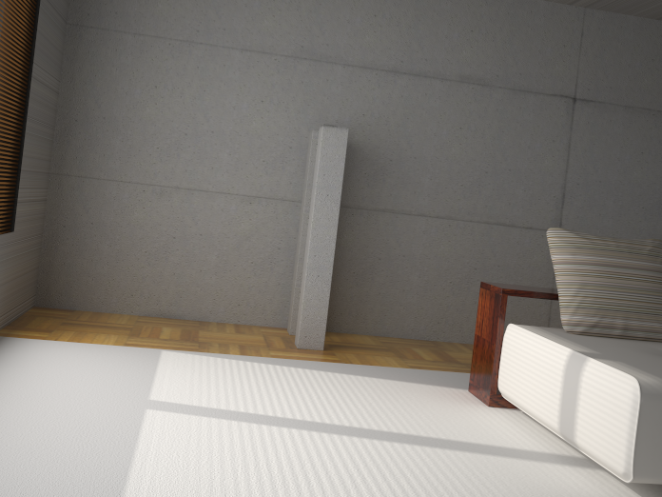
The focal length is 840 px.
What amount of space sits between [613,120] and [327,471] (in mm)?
5263

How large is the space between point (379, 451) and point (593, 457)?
0.97 meters

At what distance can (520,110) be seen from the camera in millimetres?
7454

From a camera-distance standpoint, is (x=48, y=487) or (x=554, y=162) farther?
(x=554, y=162)

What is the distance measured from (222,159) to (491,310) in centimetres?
293

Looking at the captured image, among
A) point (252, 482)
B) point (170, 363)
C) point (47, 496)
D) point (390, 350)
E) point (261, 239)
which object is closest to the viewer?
point (47, 496)

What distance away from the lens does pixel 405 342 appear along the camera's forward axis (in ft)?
23.7

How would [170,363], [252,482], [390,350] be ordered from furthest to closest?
[390,350] > [170,363] > [252,482]

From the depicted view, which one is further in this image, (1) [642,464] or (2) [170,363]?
(2) [170,363]

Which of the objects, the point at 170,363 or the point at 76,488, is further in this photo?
the point at 170,363

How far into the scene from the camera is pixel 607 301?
482cm

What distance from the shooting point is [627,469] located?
351cm

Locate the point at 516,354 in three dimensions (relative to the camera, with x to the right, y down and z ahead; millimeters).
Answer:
(1058, 602, 4773)

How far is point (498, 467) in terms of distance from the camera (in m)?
3.84

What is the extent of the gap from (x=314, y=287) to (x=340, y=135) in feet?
3.77

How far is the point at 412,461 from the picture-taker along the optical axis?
380 cm

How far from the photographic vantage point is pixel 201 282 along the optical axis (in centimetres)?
714

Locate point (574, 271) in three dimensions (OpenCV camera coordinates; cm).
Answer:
(143, 14, 492)

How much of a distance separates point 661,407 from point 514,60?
15.0 ft

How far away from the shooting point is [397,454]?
12.7 feet

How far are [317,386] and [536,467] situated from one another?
1612mm

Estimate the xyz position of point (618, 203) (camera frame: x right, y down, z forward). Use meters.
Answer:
(2.66, -0.42, 7.65)

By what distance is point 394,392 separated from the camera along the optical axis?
5.18m
